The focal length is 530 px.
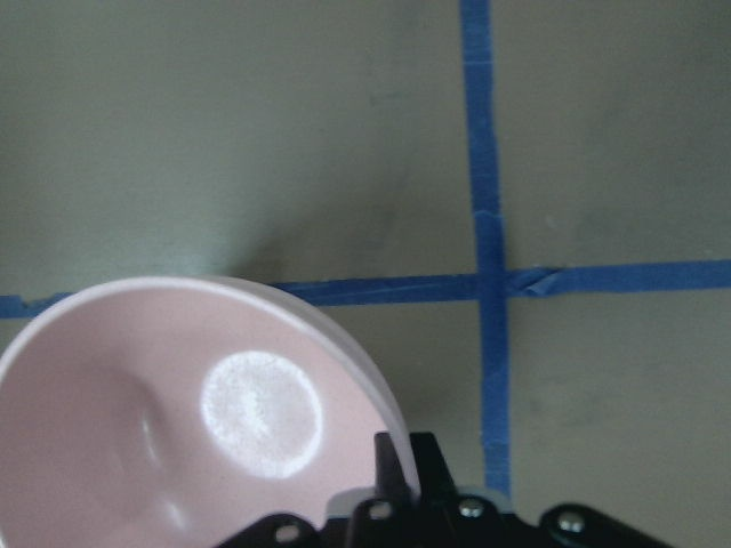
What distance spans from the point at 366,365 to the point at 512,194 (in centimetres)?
8.0

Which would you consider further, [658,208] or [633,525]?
[633,525]

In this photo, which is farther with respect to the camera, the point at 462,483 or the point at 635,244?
the point at 462,483

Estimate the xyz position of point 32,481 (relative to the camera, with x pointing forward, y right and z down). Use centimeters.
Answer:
(15.3, -9.7, 6.0)

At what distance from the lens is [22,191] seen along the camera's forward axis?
20.9 cm

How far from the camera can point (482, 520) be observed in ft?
0.359

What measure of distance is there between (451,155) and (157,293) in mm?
107

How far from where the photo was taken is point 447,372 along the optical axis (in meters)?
0.200

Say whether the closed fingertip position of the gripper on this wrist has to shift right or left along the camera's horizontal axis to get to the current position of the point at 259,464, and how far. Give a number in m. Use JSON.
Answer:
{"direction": "left", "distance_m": 0.051}

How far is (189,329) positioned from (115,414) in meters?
0.039

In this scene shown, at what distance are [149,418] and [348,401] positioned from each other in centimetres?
7.2

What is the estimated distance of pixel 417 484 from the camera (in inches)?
5.02

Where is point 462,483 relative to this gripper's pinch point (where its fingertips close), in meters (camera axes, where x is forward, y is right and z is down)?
(0.048, 0.025, 0.024)

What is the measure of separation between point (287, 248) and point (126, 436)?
0.086 meters

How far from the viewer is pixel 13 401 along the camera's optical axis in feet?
0.474

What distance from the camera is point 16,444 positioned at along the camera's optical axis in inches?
5.85

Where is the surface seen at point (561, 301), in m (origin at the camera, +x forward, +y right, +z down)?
(0.190, 0.070, 0.009)

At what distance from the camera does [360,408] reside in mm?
172

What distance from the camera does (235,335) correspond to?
0.180m

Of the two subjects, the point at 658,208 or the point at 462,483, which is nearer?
the point at 658,208

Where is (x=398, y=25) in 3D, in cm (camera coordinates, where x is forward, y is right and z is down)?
(17.9, 1.1, -8.5)

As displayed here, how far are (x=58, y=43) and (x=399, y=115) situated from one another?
0.425 feet

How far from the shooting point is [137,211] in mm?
204

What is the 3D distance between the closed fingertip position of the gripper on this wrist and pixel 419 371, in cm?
4.7

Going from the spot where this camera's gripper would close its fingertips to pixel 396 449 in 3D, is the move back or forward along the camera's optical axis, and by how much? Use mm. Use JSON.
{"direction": "back", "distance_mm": 21}
